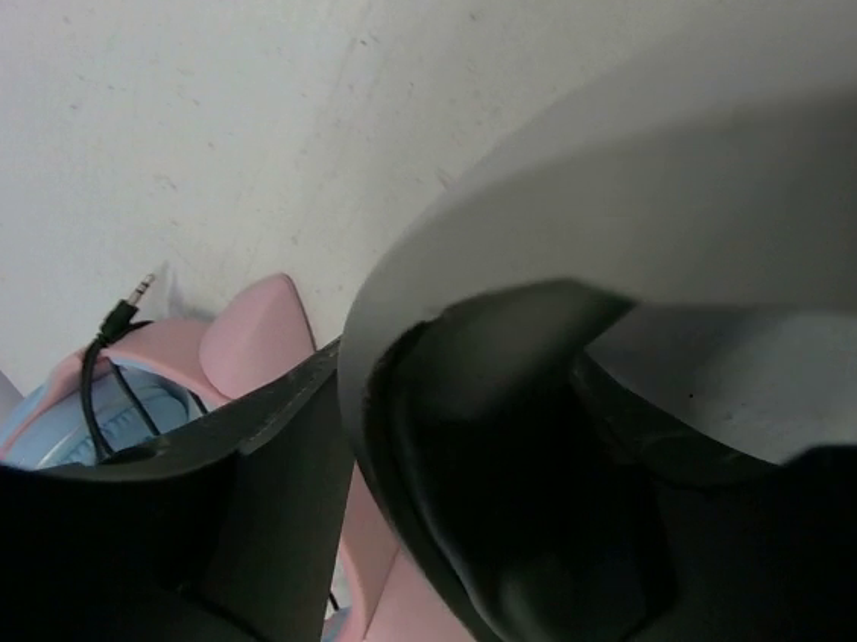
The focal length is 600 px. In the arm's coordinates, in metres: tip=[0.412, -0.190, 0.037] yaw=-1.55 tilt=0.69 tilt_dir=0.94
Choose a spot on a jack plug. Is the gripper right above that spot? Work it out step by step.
Jack plug: pixel (129, 311)
Spot straight below the gripper: (488, 321)
Offset right in the image ≈ -0.155 m
Offset up in the image ≈ -0.035 m
Image right, in the arm's axes = (cos(yaw), sin(yaw)) = (cos(-1.55), sin(-1.55)) = (0.021, -1.000)
Image up, in the arm's axes = (-sin(yaw), cos(yaw)) = (1.000, 0.021)
Move = offset right · image right + offset up · image up = -0.155 · (0.021, -1.000) + (-0.035) · (1.000, 0.021) = (-0.038, 0.154) m
New position = tip + move = (0.412, -0.190) + (-0.038, 0.154) = (0.374, -0.036) m
Length of the move = √((-0.038)² + 0.154²) = 0.159 m
Lined up (within 0.02 m)? 0.159 ≥ 0.02, so no
